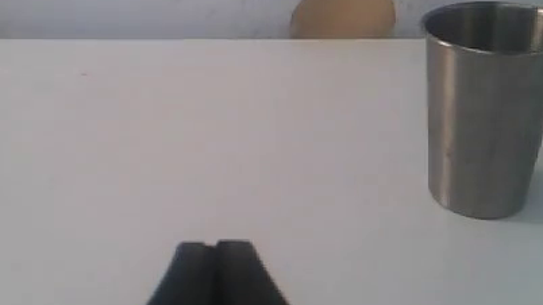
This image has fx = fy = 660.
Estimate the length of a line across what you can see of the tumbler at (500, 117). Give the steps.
Real size ≈ 14.2 cm
Opposite edges: (500, 3), (500, 217)
Size in pixels = 217 - 3 = 214 px
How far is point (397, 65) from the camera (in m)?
0.66
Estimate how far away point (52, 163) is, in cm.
52.1
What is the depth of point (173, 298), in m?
0.09
